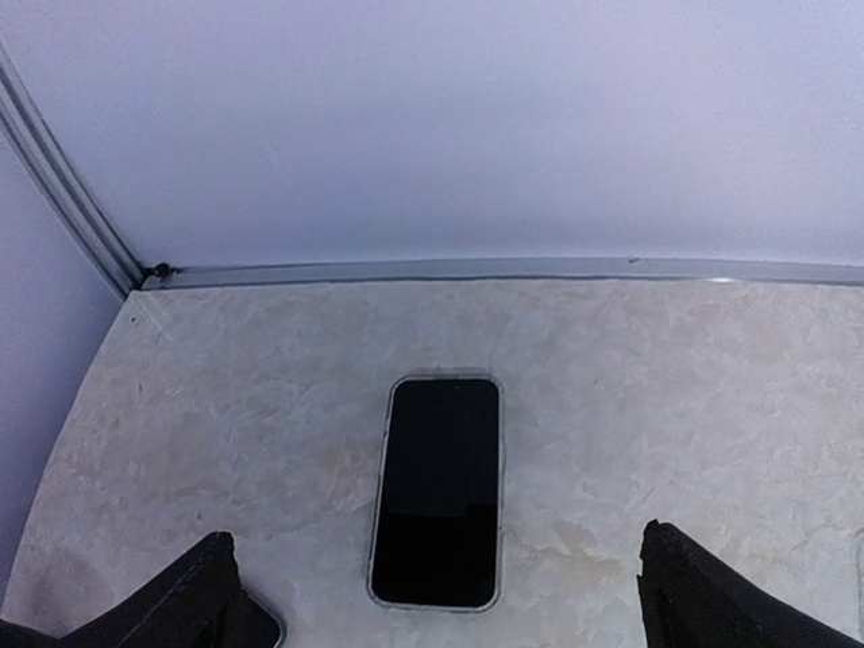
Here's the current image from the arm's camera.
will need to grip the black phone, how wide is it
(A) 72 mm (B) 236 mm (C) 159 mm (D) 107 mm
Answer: A
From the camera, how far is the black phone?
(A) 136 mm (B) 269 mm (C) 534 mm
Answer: B
